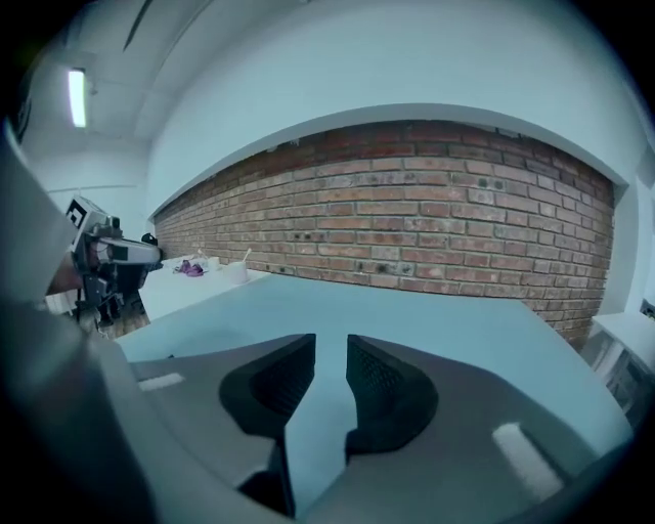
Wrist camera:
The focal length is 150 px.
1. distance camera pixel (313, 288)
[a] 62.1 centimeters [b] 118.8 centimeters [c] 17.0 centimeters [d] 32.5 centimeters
[a]
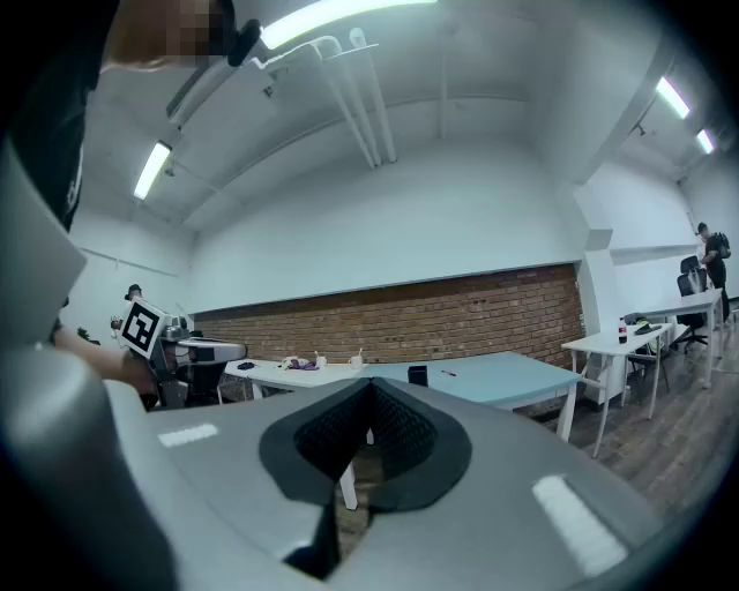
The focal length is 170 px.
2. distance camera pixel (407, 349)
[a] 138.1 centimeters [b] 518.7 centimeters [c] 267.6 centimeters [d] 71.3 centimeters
[a]
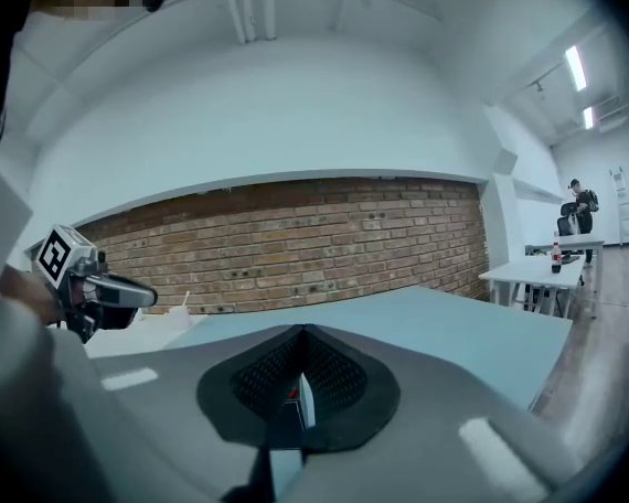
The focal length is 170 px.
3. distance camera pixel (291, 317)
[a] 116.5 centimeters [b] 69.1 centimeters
[b]
